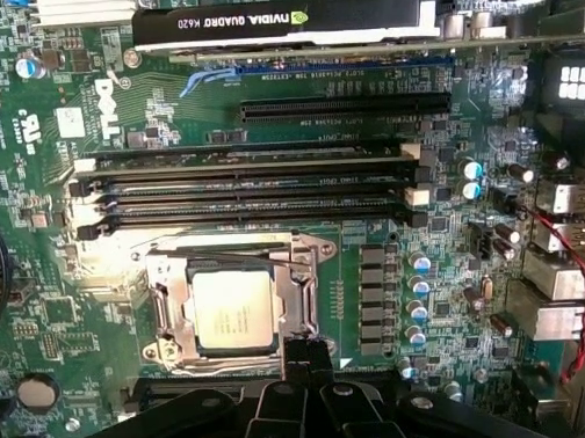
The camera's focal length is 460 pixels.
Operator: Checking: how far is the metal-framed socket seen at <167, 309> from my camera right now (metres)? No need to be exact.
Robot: 0.23
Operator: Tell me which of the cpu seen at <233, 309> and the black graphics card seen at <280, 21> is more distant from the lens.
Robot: cpu
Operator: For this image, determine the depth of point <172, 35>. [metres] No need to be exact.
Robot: 0.13
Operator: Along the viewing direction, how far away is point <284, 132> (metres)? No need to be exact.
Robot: 0.21
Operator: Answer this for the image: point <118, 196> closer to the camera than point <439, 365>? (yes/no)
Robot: yes
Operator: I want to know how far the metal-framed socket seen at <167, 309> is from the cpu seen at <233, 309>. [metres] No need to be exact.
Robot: 0.03
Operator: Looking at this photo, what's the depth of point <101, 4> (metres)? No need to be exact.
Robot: 0.18
